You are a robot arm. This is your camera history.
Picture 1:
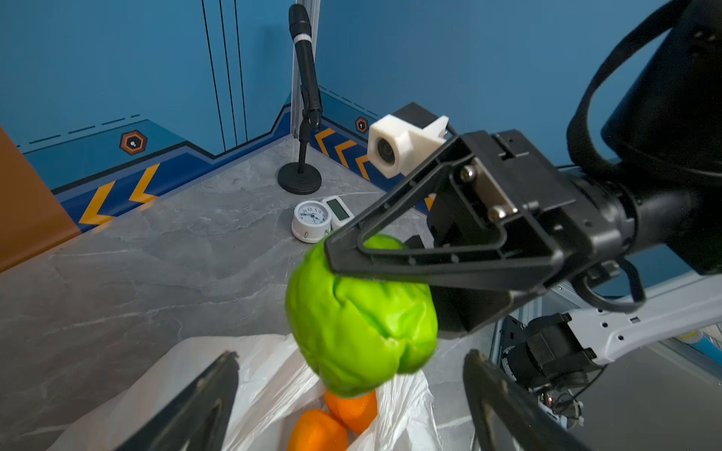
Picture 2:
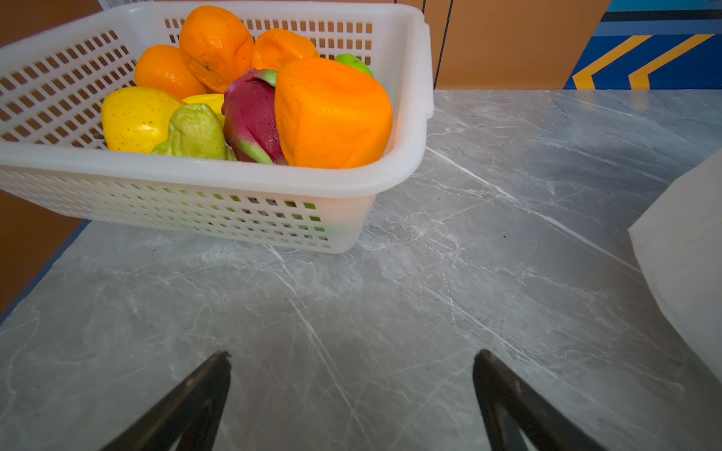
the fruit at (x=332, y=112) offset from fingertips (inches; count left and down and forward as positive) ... (0.3, -3.0, 3.0)
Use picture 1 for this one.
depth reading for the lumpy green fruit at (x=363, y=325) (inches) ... 3.5
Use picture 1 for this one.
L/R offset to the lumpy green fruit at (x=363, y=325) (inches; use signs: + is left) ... -0.2
